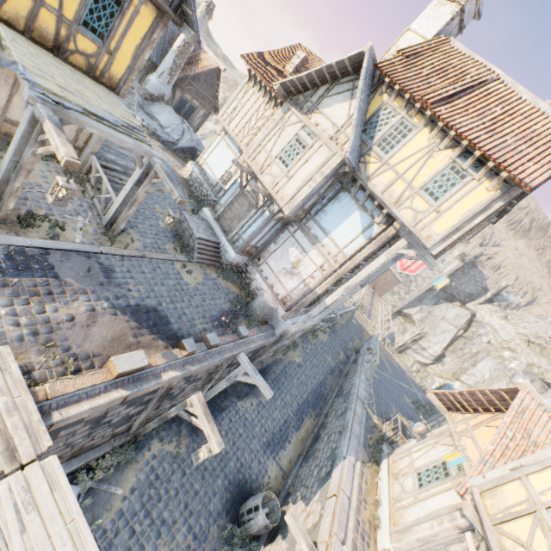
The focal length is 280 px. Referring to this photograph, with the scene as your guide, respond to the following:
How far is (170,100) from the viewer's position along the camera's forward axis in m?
20.6

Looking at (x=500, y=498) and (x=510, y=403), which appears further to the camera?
(x=510, y=403)

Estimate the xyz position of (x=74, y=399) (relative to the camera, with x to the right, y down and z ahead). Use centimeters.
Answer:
(-386, 239, 529)

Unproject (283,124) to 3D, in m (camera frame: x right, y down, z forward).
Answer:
(0.35, -6.48, 11.82)

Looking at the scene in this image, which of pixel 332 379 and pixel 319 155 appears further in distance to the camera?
pixel 332 379

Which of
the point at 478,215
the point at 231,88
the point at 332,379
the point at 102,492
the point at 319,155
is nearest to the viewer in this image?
the point at 102,492

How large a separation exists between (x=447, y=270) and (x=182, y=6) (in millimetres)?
42711

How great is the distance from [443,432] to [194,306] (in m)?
10.7

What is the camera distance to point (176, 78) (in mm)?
19250

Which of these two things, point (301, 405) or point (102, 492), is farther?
point (301, 405)

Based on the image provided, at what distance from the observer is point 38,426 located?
448 centimetres

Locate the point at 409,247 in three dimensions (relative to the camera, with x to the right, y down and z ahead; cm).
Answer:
(609, -127, 1254)

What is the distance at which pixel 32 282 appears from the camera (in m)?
6.20

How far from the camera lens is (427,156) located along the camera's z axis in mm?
9508

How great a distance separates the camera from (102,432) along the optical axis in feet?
23.4

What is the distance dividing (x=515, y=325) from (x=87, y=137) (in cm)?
4976

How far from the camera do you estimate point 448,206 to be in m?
9.15

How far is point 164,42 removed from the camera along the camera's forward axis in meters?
18.7

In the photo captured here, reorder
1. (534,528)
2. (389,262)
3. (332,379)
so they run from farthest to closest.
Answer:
(332,379), (389,262), (534,528)

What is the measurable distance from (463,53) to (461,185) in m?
6.04

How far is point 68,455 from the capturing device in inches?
264

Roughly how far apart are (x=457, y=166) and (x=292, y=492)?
43.5 ft

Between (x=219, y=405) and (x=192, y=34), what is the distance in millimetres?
13167
